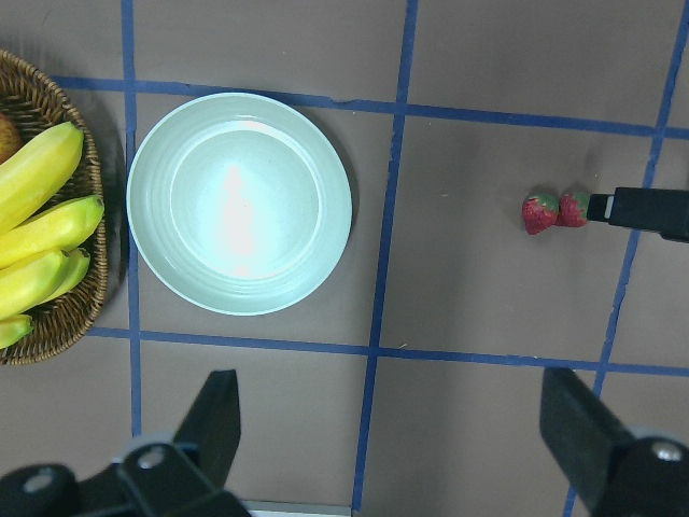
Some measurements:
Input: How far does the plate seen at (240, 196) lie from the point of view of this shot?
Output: The camera is 45.9 centimeters from the plate.
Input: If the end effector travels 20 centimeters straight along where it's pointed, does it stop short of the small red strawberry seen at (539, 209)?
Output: yes
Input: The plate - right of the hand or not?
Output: no
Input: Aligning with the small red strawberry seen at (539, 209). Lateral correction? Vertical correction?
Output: Slide 14.8 centimeters to the right and 2.0 centimeters up.
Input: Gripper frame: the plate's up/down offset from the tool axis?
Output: Jog 3.0 centimeters up.
